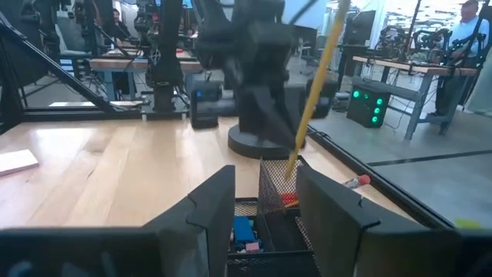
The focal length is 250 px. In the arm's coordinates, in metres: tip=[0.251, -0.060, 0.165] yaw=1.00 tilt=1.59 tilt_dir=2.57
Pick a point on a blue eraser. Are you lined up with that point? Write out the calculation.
Blue eraser: at (242, 229)
Where the gripper would land if lowered straight down: below the picture
Gap right in the picture ≈ -0.005 m
Gap up in the picture ≈ 0.151 m
Picture right, in the arm's axes = (cos(yaw), sin(yaw)) = (cos(1.00), sin(1.00)) = (0.540, 0.841)
Picture up, in the arm's axes = (-sin(yaw), cos(yaw)) = (-0.841, 0.540)
Move = gap right × picture right + gap up × picture up = -0.005 × (0.540, 0.841) + 0.151 × (-0.841, 0.540) = (-0.130, 0.077) m
New position = tip + move = (0.251, -0.060) + (-0.130, 0.077) = (0.121, 0.017) m
Distance to move = √((-0.130)² + 0.077²) = 0.151 m
Lined up (within 0.02 m)? 0.151 ≥ 0.02, so no
